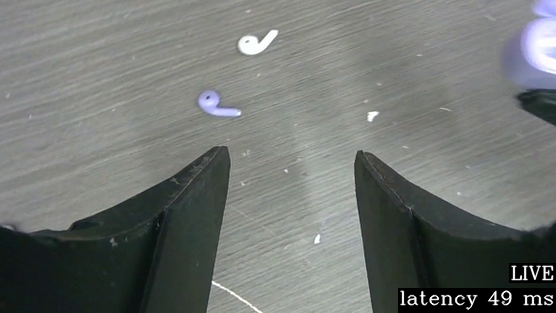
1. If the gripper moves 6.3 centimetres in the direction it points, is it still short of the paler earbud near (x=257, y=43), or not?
Yes.
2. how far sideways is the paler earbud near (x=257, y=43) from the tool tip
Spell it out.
Left three centimetres.
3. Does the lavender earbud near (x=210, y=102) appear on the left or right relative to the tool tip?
Left.
